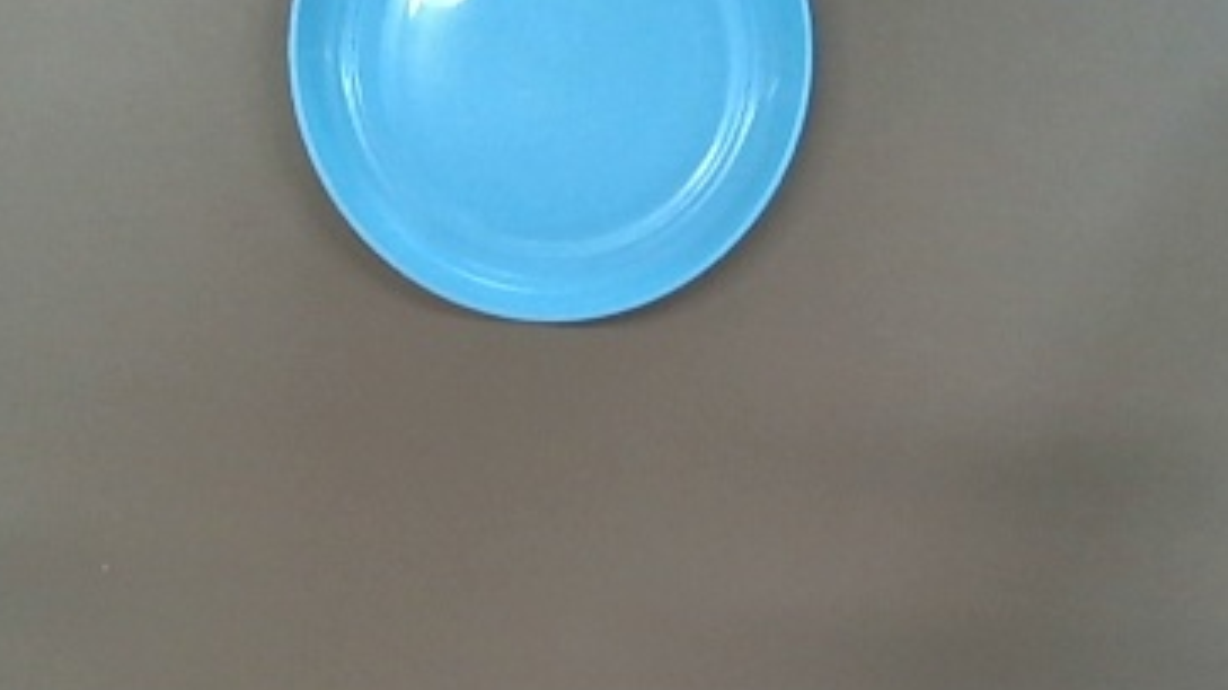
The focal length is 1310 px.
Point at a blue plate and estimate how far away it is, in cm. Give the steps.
Position in the image: (553, 49)
Edges: (289, 50), (813, 50)
Size in the image = 813 − 289 = 524 px
Actual size ≈ 20.3 cm
Depth = focal length × actual size ÷ size in the image = 1310 × 20.3 ÷ 524 = 50.8 cm
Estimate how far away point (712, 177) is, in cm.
52.4
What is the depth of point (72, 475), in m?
0.56
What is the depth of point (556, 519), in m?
0.57
